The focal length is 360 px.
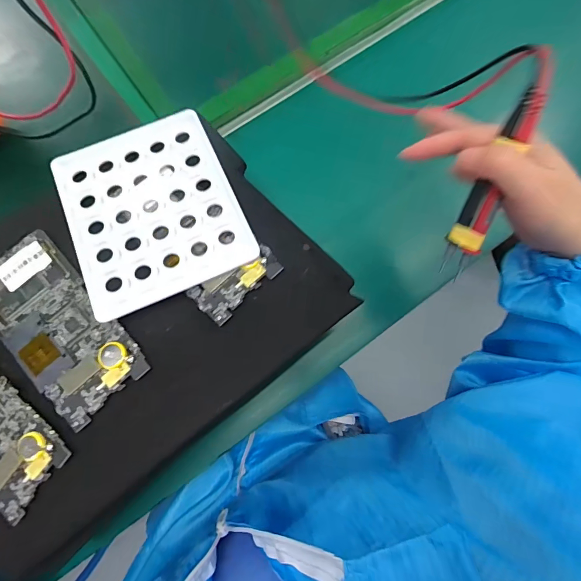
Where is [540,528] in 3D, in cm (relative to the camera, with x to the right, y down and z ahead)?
(14.2, 13.5, 19.1)

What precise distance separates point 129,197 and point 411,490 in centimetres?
32.6

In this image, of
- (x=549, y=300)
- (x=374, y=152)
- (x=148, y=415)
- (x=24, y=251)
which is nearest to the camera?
(x=549, y=300)

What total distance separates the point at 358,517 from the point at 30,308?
299mm

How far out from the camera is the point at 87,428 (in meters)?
0.270

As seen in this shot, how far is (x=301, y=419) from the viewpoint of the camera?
47.5cm

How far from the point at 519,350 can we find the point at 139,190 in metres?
0.355

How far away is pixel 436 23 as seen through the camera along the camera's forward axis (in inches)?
19.95

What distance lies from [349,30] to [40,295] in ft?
1.526

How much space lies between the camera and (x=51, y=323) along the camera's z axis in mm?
292

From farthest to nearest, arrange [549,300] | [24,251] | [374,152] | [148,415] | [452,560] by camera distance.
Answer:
[374,152] > [24,251] > [148,415] > [549,300] > [452,560]

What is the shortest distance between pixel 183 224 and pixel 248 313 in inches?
3.61

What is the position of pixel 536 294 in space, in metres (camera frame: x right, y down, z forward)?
(0.183, 0.003, 0.262)

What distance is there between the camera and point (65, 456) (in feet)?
0.871

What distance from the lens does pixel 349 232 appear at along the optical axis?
480 millimetres

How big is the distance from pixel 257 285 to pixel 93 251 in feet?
0.441

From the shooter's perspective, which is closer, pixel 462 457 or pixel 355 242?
pixel 462 457

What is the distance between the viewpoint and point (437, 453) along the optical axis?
27.5cm

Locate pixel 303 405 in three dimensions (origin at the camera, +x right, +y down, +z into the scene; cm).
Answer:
(1.8, 15.8, 49.0)

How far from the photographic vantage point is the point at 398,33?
49.3 centimetres

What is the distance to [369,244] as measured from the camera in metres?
0.472
